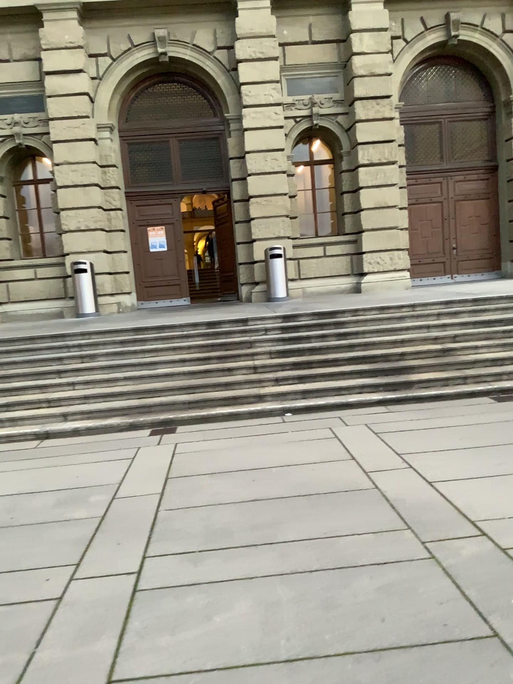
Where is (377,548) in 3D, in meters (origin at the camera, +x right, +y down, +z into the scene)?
(0.72, 1.27, 3.37)

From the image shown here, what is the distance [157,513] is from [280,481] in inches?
40.8

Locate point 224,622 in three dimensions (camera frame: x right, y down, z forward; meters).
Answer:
(-0.15, 1.39, 2.73)

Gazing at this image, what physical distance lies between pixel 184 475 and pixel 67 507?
100cm

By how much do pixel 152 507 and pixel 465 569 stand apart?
7.38ft

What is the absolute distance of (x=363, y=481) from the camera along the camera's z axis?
4.47 meters

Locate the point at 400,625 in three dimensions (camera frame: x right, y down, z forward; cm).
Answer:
(67, 134, 262)

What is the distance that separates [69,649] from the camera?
8.65 feet

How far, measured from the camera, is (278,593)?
9.69 feet

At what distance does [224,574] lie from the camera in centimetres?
319

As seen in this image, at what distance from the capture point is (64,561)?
3.51 meters

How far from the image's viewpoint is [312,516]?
3.90 metres

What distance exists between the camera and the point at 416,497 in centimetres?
408

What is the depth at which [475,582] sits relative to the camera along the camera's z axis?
9.56 ft

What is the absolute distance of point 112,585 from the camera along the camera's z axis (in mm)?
3166
